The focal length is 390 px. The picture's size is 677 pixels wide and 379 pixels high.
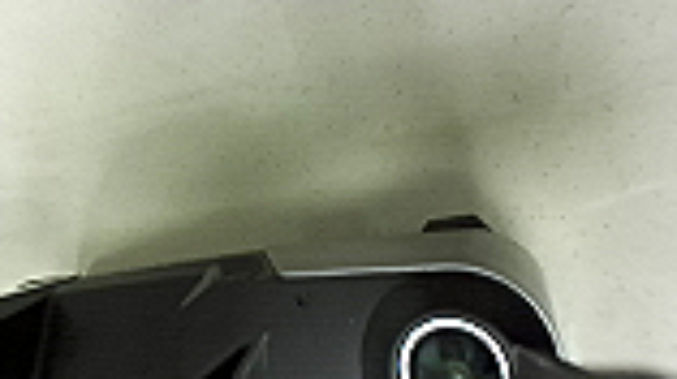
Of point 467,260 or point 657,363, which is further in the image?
point 657,363

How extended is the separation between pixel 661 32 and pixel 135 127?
28.84 inches

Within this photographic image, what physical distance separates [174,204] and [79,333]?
11.14 inches

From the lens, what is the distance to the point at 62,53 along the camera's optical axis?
2.298 ft

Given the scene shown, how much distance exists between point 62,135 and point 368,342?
0.708m

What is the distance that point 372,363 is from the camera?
21.9 cm

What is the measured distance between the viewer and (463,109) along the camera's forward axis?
499mm

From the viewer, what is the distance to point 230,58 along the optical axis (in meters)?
0.600

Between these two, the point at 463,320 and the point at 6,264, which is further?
the point at 6,264

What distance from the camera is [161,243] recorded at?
0.601 metres

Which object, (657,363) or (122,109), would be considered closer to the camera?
(657,363)

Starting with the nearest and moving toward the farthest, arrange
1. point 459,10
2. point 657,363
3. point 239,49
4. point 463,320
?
point 463,320 < point 657,363 < point 459,10 < point 239,49

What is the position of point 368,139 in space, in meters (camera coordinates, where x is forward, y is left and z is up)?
(0.528, -0.041, 0.067)

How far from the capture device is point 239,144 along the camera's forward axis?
58.1 centimetres

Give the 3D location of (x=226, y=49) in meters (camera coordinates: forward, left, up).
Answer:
(0.604, 0.175, 0.220)

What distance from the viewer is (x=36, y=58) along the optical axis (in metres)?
0.718

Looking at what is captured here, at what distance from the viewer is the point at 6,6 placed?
0.758m

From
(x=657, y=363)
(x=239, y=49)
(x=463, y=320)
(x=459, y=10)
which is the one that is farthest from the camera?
(x=239, y=49)

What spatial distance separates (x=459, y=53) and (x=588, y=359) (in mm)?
389

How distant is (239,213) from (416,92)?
0.302m

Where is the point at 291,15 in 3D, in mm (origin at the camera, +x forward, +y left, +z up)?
(580, 71, 262)

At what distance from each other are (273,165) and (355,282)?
0.358 metres

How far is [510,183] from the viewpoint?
474 millimetres
